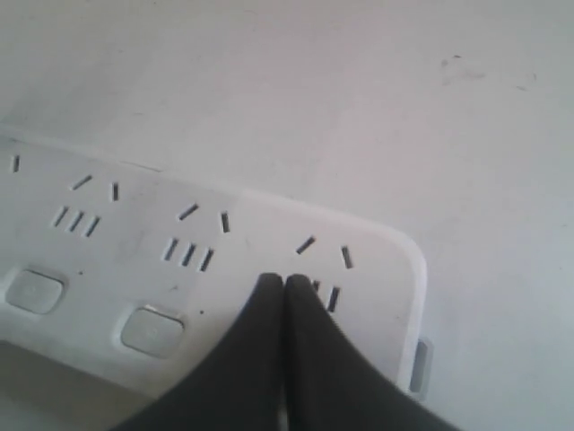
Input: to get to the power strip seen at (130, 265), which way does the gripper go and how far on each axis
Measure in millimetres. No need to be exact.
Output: 46 millimeters left, 6 millimeters up and 16 millimeters forward.
